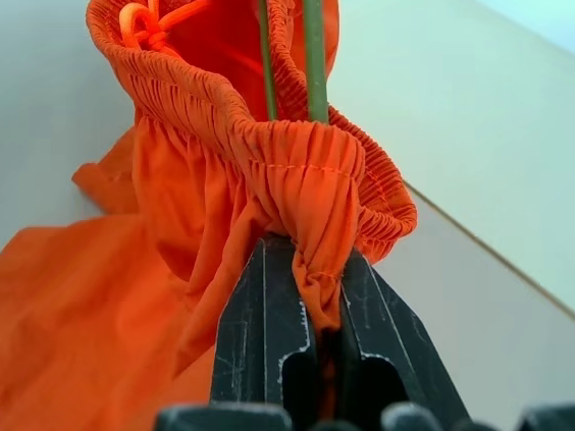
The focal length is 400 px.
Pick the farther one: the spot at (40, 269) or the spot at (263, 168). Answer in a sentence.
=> The spot at (40, 269) is further.
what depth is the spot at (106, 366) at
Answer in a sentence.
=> The spot at (106, 366) sits about 20.9 centimetres away.
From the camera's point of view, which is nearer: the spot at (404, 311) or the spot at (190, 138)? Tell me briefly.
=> The spot at (404, 311), by the look of it.
